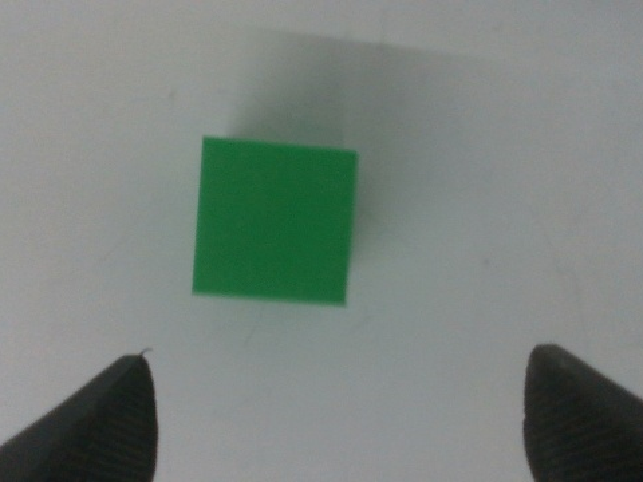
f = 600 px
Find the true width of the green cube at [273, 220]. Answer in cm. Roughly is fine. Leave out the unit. 5
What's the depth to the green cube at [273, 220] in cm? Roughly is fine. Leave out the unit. 19
